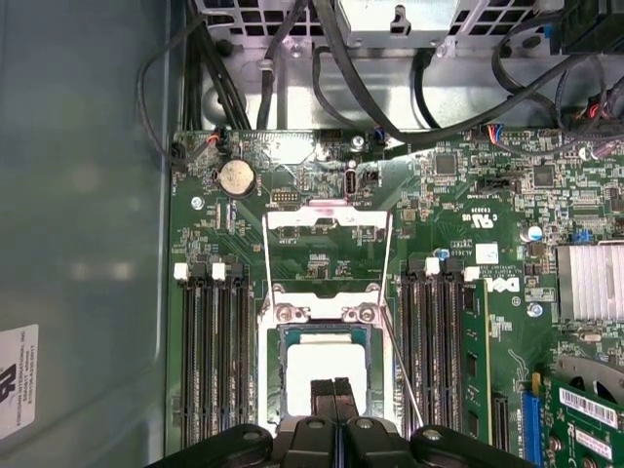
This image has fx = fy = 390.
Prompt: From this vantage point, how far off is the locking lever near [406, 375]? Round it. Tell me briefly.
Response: The locking lever near [406, 375] appears at a camera distance of 22 cm.

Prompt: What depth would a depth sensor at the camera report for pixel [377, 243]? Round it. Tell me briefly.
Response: Seen from the camera, pixel [377, 243] lies at a depth of 22 cm.

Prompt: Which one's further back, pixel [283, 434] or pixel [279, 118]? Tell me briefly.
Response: Between pixel [283, 434] and pixel [279, 118], the more distant from the lens is pixel [279, 118].

